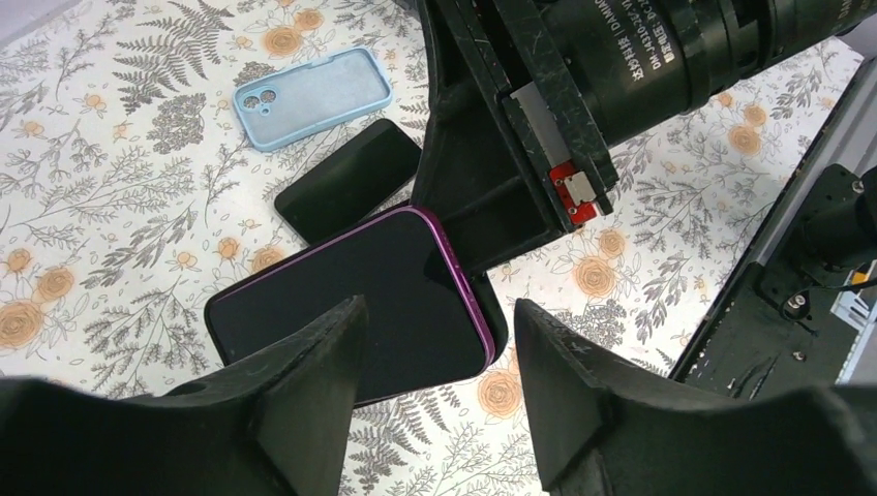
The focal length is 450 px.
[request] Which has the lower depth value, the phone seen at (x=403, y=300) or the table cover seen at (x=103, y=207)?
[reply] Out of the phone seen at (x=403, y=300) and the table cover seen at (x=103, y=207), closest to the camera is the phone.
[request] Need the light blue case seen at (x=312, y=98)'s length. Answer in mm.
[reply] A ruler laid along the light blue case seen at (x=312, y=98) would read about 155 millimeters.
